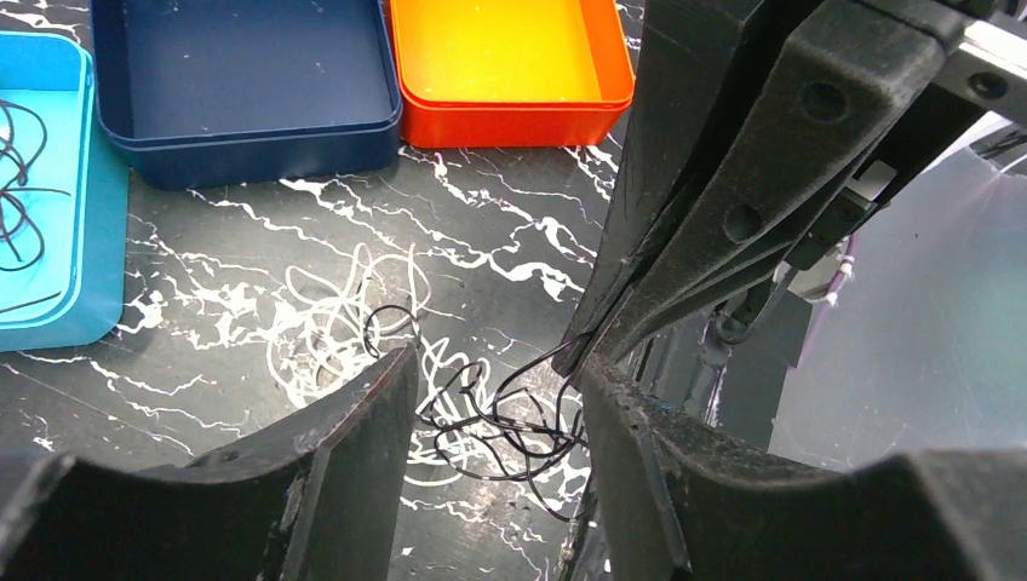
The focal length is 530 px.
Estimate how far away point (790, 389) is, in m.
0.433
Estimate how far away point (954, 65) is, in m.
0.092
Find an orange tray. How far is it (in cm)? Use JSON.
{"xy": [515, 65], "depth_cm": 45.7}
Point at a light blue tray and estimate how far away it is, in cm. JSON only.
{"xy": [62, 301], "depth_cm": 27.9}
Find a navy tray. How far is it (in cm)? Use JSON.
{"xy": [247, 90], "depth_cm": 39.5}
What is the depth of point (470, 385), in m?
0.374
